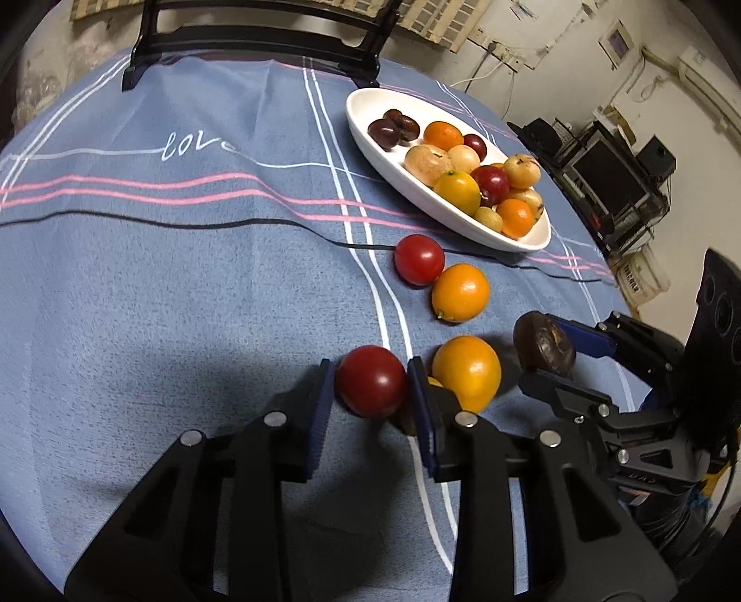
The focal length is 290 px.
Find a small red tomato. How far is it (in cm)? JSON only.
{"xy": [417, 255], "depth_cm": 16.5}
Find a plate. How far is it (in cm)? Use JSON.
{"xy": [366, 105], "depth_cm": 24.9}
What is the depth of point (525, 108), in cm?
106.5
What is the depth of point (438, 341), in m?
0.164
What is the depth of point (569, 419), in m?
0.105
